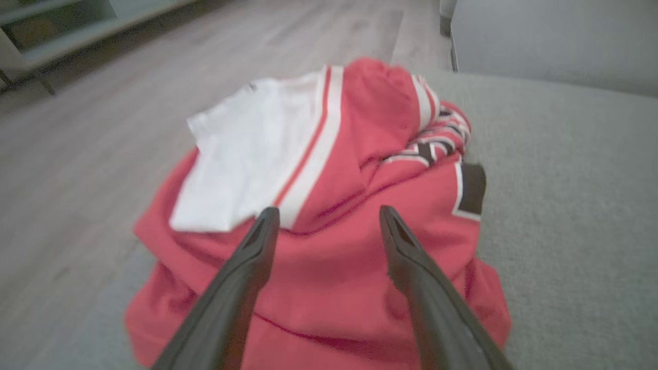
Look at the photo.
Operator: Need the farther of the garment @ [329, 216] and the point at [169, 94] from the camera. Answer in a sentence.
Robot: It's the point at [169, 94].
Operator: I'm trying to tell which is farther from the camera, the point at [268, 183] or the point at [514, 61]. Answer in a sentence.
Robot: I think the point at [514, 61].
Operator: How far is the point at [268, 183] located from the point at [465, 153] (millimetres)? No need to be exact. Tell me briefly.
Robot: Estimated: 136 millimetres.
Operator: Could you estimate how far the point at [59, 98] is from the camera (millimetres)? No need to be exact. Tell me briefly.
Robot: Depth: 967 millimetres.
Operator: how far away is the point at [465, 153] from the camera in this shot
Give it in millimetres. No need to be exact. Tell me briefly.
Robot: 173 millimetres from the camera.
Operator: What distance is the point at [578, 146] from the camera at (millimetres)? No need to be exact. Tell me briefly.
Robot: Approximately 174 millimetres.
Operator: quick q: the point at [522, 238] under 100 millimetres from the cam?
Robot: no
